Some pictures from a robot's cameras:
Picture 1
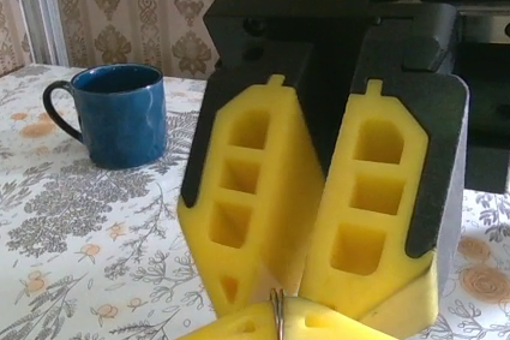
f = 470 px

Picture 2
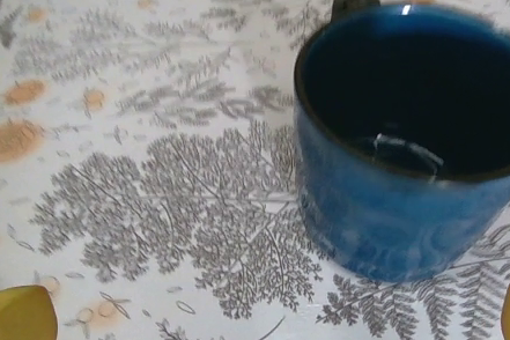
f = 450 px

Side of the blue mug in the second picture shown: right.
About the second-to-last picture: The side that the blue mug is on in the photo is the left.
